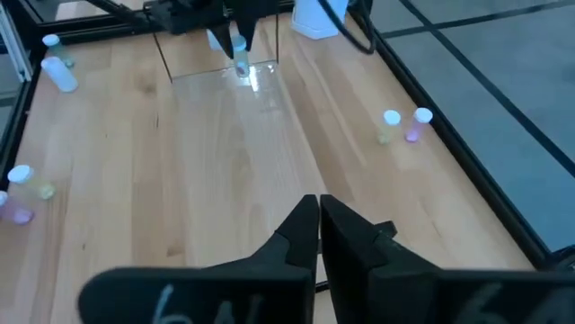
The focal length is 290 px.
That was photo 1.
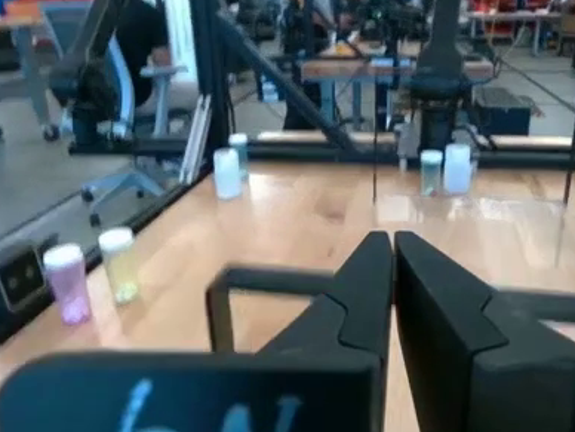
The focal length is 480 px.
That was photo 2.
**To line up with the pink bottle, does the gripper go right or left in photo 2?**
Left.

